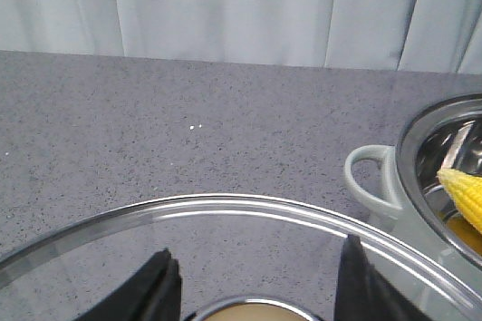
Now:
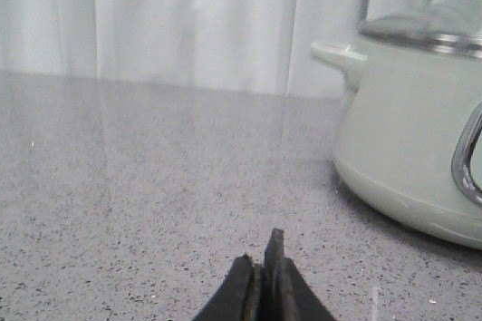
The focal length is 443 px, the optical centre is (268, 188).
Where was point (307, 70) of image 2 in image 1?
[348, 40]
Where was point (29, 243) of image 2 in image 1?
out of view
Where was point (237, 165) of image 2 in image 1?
[271, 235]
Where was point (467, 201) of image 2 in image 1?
out of view
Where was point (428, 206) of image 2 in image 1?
out of view
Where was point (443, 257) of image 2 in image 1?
out of view
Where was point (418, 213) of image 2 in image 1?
out of view
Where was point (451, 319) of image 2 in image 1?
out of view
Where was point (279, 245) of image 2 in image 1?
on the gripper
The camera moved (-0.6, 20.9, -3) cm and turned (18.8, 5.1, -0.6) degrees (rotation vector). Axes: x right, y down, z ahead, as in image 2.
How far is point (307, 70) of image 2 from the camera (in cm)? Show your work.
Match in image 1: (348, 40)
Lens distortion: small
Without the rotation = (348, 40) rotated by (-18.8, -5.1, 0.6) degrees = (305, 192)
Disparity in y = 192 - 70 = 122 px
Pixels from centre = 192 - 188 = 4 px
Depth = (focal length · move down - pixels from centre · move ahead) / disparity = (443 · 20.9 - 4 · (-3)) / 122 = (9258.7 - (-12)) / 122 = 9270.7 / 122 = 76.0 cm
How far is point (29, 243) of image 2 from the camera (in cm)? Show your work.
Match in image 1: out of view, so can't triangulate
Depth ≈ 27.6 cm
